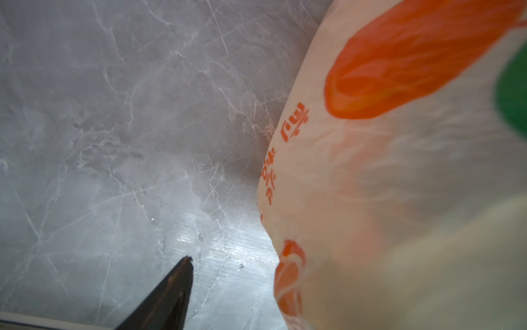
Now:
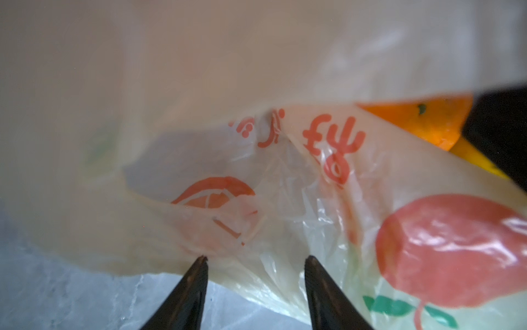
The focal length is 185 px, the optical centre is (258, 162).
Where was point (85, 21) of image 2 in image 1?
[219, 134]
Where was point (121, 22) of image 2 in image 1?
[236, 136]
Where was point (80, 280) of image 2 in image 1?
hidden
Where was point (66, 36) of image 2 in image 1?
[209, 140]
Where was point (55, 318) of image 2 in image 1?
hidden
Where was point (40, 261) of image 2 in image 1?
[160, 260]
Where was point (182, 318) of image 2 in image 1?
on the gripper
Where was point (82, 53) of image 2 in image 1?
[214, 149]
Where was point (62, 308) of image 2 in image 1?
hidden
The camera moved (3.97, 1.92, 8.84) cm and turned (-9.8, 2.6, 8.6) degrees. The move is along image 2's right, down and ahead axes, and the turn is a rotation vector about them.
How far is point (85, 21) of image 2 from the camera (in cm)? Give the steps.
Match in image 1: (219, 134)
Lens distortion: small, but non-square pixels can throw off triangulation
Depth by eye ≈ 10.3 cm
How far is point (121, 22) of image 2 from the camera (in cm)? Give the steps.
Match in image 1: (236, 136)
Lens distortion: small, but non-square pixels can throw off triangulation
Depth by eye ≈ 10.6 cm
